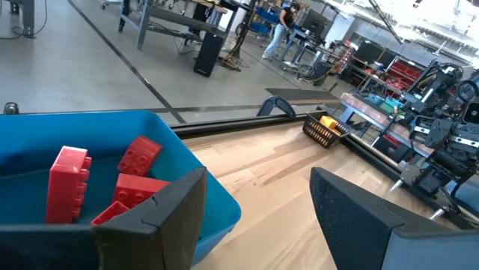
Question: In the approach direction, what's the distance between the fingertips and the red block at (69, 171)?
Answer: 6.8 cm

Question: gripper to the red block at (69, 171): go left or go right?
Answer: left

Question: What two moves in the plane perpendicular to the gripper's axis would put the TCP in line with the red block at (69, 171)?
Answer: 14.3 cm to the left and 3.2 cm down

